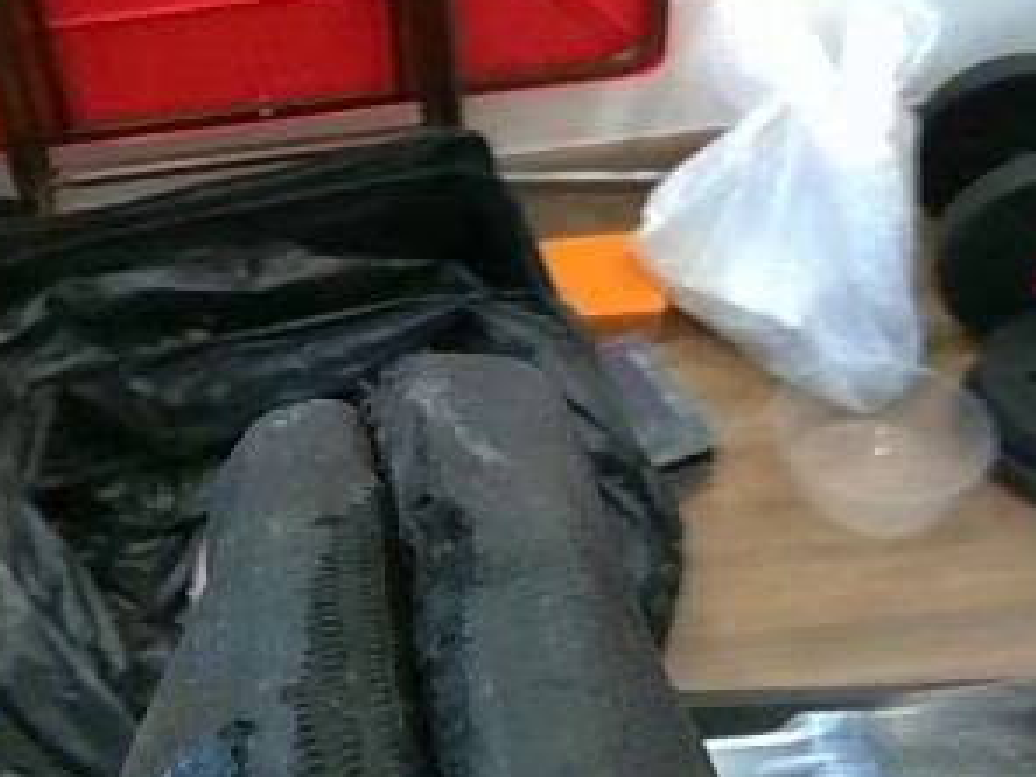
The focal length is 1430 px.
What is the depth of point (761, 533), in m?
1.20
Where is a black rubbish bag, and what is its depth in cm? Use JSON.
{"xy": [89, 411], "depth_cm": 108.7}
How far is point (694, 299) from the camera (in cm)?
135.0
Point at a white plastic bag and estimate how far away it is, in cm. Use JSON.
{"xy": [782, 236], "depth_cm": 131.0}
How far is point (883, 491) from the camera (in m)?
1.20
